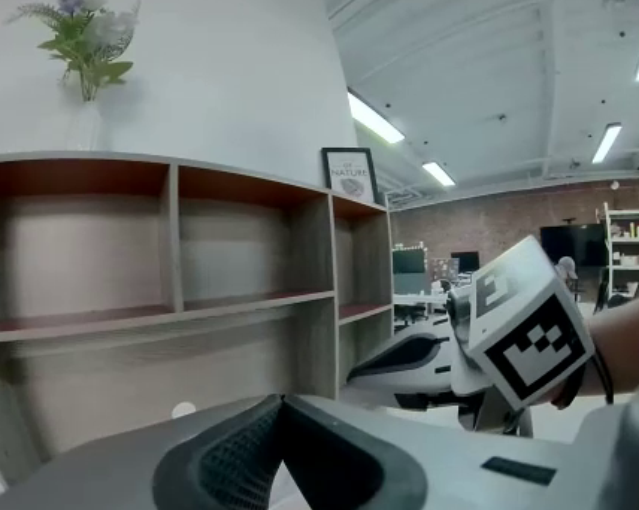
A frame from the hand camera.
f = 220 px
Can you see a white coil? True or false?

false

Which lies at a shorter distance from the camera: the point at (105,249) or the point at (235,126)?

point at (105,249)

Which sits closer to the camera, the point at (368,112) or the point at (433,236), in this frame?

point at (368,112)

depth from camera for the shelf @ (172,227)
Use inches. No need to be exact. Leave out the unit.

11

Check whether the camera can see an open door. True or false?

false

